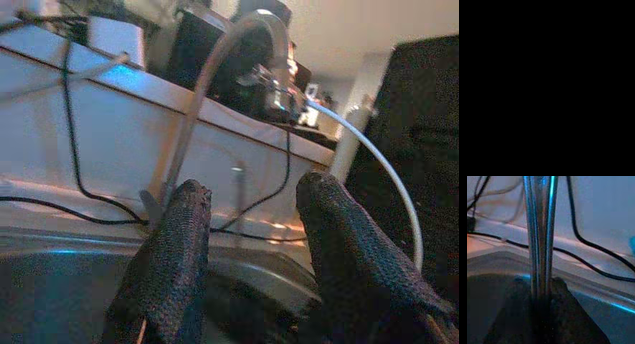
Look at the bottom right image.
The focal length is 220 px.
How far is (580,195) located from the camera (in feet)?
1.212

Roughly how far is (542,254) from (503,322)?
0.089ft

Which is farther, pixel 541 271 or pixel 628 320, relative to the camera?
pixel 628 320

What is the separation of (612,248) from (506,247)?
190 mm

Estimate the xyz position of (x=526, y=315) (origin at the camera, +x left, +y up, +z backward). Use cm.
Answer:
(0.8, -1.8, -6.8)

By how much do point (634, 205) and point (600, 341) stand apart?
1.012 feet

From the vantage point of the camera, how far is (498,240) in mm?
442

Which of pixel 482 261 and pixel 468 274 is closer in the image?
pixel 468 274

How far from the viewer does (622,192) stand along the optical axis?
33.8cm

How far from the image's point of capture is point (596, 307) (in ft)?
0.949

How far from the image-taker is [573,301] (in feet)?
0.251

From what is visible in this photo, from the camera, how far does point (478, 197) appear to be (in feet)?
1.270

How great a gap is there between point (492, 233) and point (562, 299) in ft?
1.355

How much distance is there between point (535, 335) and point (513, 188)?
0.400 meters

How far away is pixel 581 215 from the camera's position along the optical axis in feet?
1.232

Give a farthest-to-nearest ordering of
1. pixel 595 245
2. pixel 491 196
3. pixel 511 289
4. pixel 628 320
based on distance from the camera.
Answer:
pixel 491 196 → pixel 595 245 → pixel 628 320 → pixel 511 289

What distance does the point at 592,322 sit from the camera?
2.70 inches

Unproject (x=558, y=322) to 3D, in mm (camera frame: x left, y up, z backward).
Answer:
(-2, -19, -68)

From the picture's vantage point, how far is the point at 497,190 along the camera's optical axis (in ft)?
1.454

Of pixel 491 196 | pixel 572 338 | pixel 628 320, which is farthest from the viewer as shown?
pixel 491 196

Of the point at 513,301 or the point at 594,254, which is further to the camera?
the point at 594,254

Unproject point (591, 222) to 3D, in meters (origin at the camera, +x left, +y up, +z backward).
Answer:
(-0.064, 0.061, -0.370)

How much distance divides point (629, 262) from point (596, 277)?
0.164 ft
